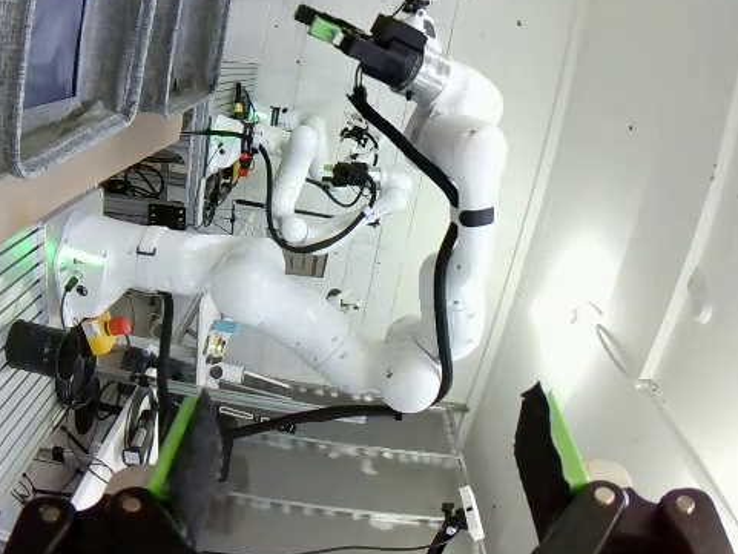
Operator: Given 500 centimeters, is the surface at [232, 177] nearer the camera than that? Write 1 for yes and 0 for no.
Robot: 1
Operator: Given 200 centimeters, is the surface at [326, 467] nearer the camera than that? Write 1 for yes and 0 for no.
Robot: 0
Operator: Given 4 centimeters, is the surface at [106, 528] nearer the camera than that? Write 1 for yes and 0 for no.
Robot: 0
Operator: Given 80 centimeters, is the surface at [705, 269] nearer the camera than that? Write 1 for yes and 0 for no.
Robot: 0
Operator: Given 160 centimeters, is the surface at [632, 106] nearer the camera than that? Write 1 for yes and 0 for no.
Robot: 0
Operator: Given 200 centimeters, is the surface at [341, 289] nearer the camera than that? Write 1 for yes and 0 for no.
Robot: 0
